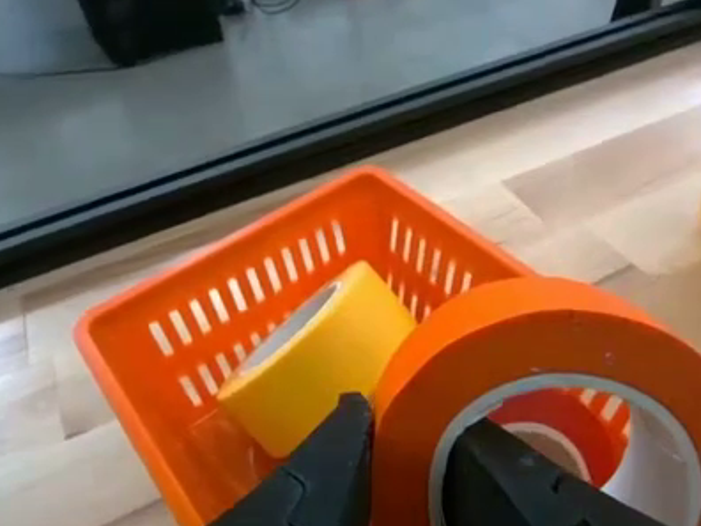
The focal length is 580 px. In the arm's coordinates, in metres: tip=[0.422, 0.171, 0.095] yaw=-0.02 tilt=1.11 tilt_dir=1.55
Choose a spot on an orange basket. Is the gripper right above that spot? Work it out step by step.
Orange basket: pixel (176, 332)
Spot straight below the gripper: (405, 423)
Offset right in the image ≈ -0.067 m
Offset up in the image ≈ 0.064 m
Image right, in the arm's axes = (cos(yaw), sin(yaw)) = (cos(-0.02), sin(-0.02)) = (1.000, -0.020)
Image up, in the arm's axes = (-sin(yaw), cos(yaw)) = (0.020, 1.000)
Move = offset right × image right + offset up × image up = -0.067 × (1.000, -0.020) + 0.064 × (0.020, 1.000) = (-0.066, 0.065) m
New position = tip + move = (0.422, 0.171) + (-0.066, 0.065) = (0.356, 0.236) m
Length of the move = √((-0.066)² + 0.065²) = 0.093 m
Lined up (within 0.02 m)? 0.093 ≥ 0.02, so no
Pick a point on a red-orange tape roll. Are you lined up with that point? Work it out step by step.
Red-orange tape roll: pixel (537, 333)
Spot straight below the gripper: (405, 423)
Offset right in the image ≈ 0.017 m
Offset up in the image ≈ -0.006 m (measured parallel to the ground, though from here the point appears above the landing spot)
Image right, in the arm's axes = (cos(yaw), sin(yaw)) = (cos(-0.02), sin(-0.02)) = (1.000, -0.020)
Image up, in the arm's axes = (-sin(yaw), cos(yaw)) = (0.020, 1.000)
Move = offset right × image right + offset up × image up = 0.017 × (1.000, -0.020) + (-0.006) × (0.020, 1.000) = (0.017, -0.006) m
New position = tip + move = (0.422, 0.171) + (0.017, -0.006) = (0.439, 0.165) m
Length of the move = √(0.017² + (-0.006)²) = 0.018 m
Lined up (within 0.02 m)? 0.018 < 0.02, so yes
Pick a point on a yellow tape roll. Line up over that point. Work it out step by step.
Yellow tape roll: pixel (321, 358)
Spot straight below the gripper: (405, 423)
Offset right in the image ≈ -0.019 m
Offset up in the image ≈ 0.038 m
Image right, in the arm's axes = (cos(yaw), sin(yaw)) = (cos(-0.02), sin(-0.02)) = (1.000, -0.020)
Image up, in the arm's axes = (-sin(yaw), cos(yaw)) = (0.020, 1.000)
Move = offset right × image right + offset up × image up = -0.019 × (1.000, -0.020) + 0.038 × (0.020, 1.000) = (-0.018, 0.038) m
New position = tip + move = (0.422, 0.171) + (-0.018, 0.038) = (0.404, 0.209) m
Length of the move = √((-0.018)² + 0.038²) = 0.042 m
Already lined up (within 0.02 m)? 0.042 ≥ 0.02, so no
